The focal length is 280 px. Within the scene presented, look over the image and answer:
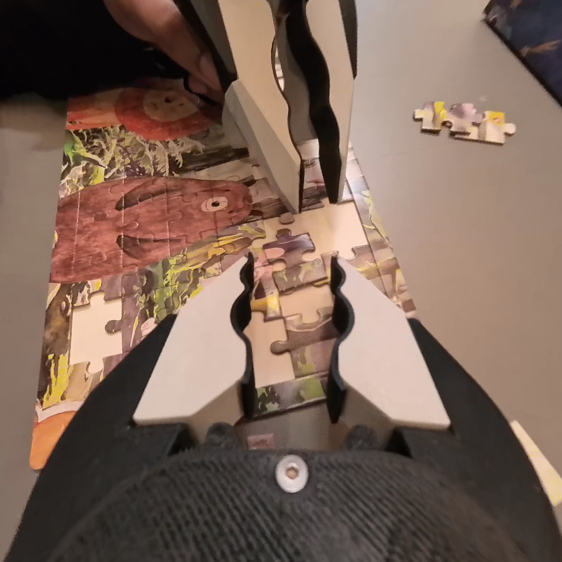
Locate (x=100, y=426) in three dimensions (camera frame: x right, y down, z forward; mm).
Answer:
(-39, 32, 63)

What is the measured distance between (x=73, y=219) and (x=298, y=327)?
0.174 metres

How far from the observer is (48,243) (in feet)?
0.640

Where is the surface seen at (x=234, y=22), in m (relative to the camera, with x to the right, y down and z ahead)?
(-0.019, -0.108, 0.117)

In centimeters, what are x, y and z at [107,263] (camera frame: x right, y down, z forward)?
(-11.2, -1.2, 18.5)

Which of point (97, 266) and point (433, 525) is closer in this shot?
point (433, 525)

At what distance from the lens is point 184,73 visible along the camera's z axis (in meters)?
0.217

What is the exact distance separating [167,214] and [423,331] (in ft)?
0.578

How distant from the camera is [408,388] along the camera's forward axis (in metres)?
0.068

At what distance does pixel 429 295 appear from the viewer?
0.159 meters

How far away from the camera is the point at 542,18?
0.203 metres

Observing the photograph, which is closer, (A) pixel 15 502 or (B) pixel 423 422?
(B) pixel 423 422

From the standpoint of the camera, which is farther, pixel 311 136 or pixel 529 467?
pixel 311 136

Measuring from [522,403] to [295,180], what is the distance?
16.2 cm

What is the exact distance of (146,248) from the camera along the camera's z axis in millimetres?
186

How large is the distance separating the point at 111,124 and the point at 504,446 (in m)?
0.301

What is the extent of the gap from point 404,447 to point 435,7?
0.376m

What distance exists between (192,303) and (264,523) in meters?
0.070

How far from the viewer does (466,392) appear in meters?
0.066

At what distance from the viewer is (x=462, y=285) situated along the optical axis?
159 mm

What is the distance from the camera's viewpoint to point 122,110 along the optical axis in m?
0.236
